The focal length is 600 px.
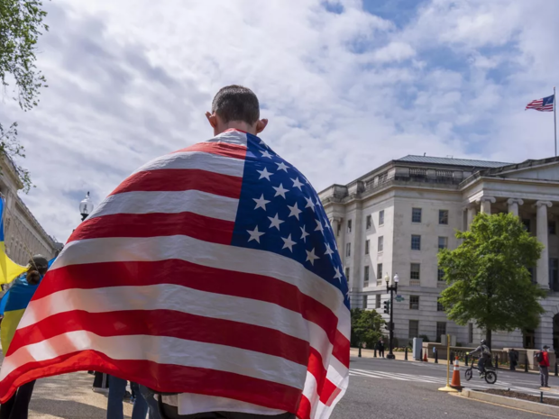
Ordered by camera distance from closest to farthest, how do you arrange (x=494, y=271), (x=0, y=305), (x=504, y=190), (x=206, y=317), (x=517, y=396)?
(x=206, y=317)
(x=0, y=305)
(x=517, y=396)
(x=494, y=271)
(x=504, y=190)

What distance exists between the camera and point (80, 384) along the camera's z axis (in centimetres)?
1139

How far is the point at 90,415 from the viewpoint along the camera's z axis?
7870 millimetres

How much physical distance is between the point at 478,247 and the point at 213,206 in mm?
48723

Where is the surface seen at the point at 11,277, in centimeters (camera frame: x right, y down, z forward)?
(-392, 99, 861)

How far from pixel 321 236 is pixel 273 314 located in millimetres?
469

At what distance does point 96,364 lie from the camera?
2.45 meters

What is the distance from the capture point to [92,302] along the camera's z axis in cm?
253

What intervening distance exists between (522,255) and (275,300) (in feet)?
162

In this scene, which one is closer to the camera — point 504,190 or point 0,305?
point 0,305

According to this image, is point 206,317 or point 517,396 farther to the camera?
point 517,396

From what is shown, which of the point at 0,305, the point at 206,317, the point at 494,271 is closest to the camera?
the point at 206,317

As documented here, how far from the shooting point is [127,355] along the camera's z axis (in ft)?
7.89

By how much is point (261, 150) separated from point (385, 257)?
2593 inches

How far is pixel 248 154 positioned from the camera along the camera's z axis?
2774 millimetres

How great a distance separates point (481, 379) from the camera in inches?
1127

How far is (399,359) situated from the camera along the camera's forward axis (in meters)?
46.1

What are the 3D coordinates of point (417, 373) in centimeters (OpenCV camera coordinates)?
(659, 782, 2866)

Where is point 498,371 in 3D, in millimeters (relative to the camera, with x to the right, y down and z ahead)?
(13695, 10175, 37860)

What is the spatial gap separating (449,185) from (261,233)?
67.1 m

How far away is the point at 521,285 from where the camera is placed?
4626cm

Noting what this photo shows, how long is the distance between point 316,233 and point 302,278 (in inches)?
9.3

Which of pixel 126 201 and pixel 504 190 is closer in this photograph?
pixel 126 201
